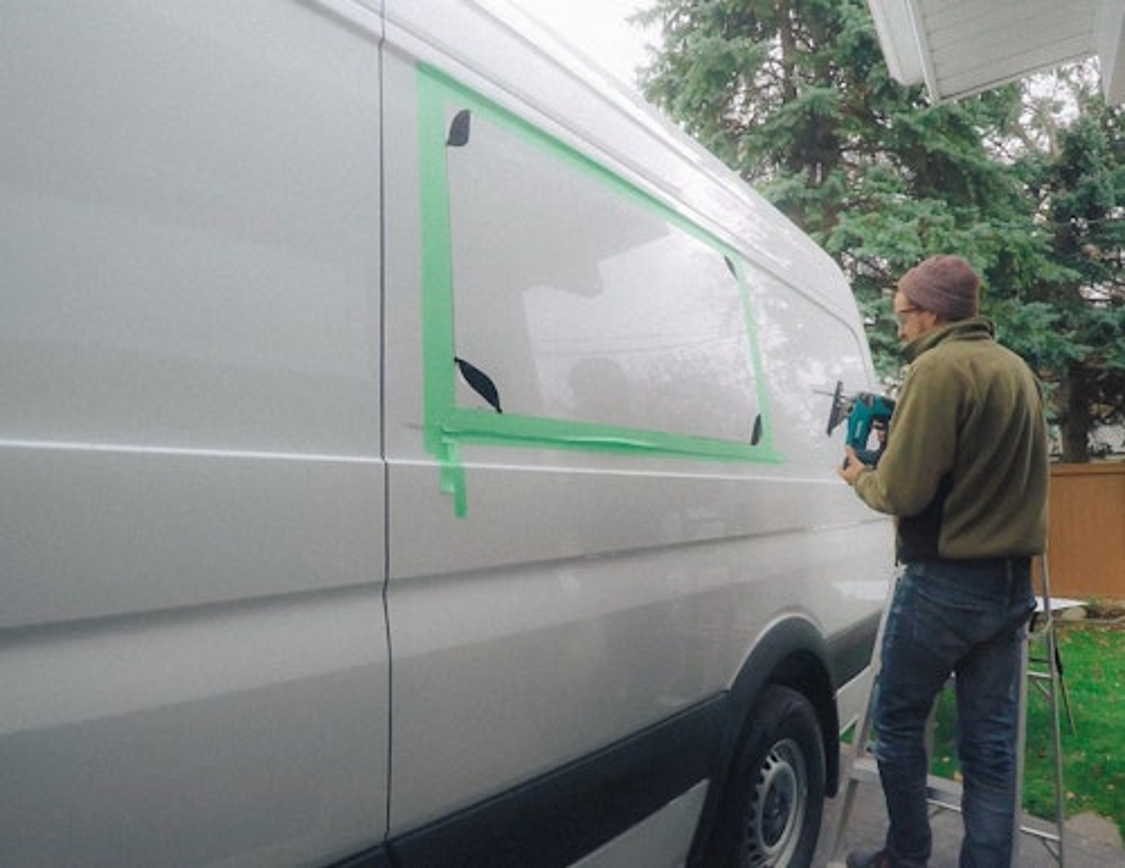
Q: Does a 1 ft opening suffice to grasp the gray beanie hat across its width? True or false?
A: true
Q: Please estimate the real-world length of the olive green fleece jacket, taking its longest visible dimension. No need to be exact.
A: 2 ft
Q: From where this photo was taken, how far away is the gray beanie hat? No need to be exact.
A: 11 ft
